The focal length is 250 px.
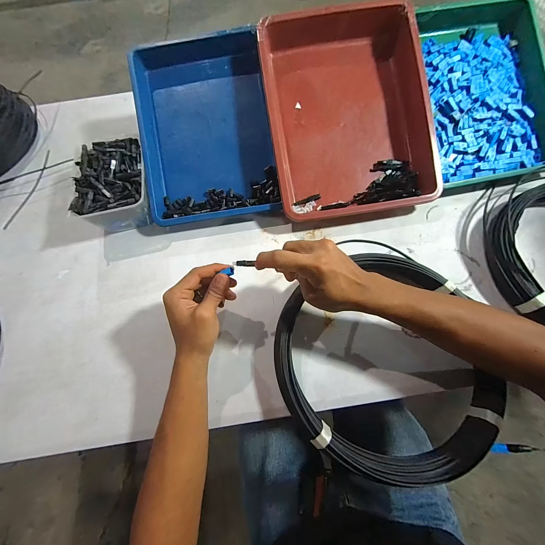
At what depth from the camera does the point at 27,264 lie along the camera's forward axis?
0.439 m

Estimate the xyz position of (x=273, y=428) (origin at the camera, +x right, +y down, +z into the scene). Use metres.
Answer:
(0.001, 0.292, 0.466)

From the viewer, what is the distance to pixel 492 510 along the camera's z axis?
0.813 metres

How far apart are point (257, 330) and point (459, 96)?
1.807 feet

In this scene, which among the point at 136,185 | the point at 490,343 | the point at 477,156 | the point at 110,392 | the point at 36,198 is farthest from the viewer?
the point at 36,198

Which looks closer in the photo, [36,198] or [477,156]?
[477,156]

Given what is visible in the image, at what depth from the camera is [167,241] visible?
0.447m

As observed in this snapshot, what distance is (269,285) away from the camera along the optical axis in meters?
0.402

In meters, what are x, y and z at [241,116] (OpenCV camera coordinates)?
(-0.057, -0.291, 0.462)

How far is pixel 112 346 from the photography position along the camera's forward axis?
14.60 inches

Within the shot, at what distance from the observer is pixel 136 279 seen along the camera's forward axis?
1.379 feet

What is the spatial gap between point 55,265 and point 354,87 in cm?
63.3

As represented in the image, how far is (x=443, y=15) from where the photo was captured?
43.2 centimetres

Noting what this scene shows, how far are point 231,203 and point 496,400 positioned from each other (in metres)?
0.467

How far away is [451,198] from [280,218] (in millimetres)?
315

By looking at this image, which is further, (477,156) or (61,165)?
(61,165)

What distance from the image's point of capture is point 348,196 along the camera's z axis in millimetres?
457

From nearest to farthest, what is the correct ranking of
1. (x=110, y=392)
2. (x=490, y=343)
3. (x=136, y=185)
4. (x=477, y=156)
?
1. (x=490, y=343)
2. (x=110, y=392)
3. (x=136, y=185)
4. (x=477, y=156)

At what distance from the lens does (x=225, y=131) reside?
46.8cm

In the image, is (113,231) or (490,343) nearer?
(490,343)

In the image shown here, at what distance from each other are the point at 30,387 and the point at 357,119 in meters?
0.684

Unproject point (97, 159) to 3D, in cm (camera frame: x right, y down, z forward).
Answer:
(-30.2, -19.5, 42.8)

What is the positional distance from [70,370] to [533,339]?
1.889 feet
